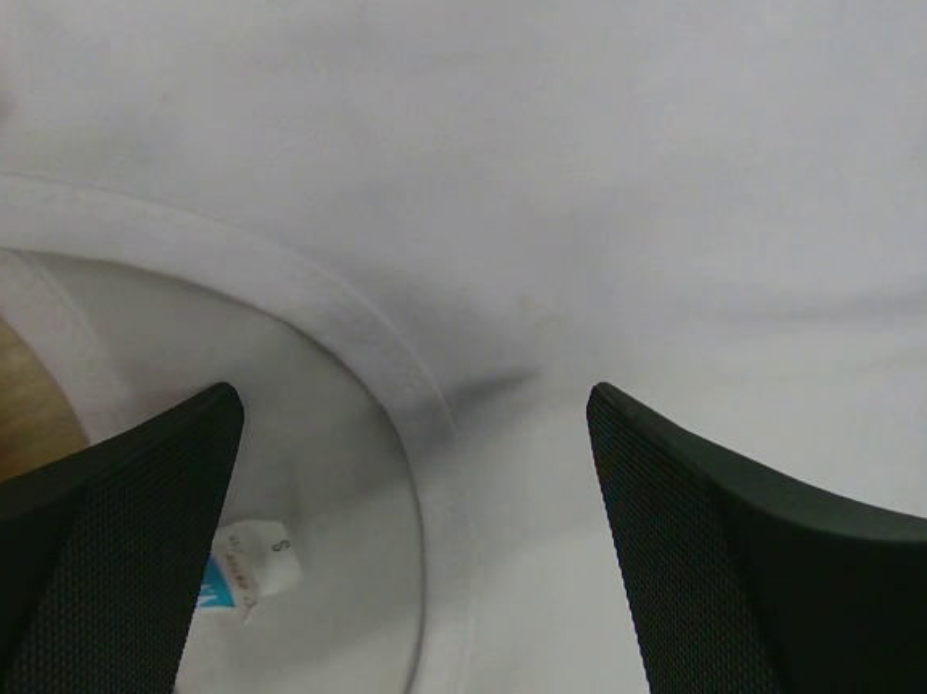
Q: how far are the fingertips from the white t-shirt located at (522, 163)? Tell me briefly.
Roughly 2.6 inches.
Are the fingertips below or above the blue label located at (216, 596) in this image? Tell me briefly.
The fingertips appear above the blue label located at (216, 596) in the image.
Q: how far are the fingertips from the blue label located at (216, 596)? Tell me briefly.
Roughly 2.9 inches.
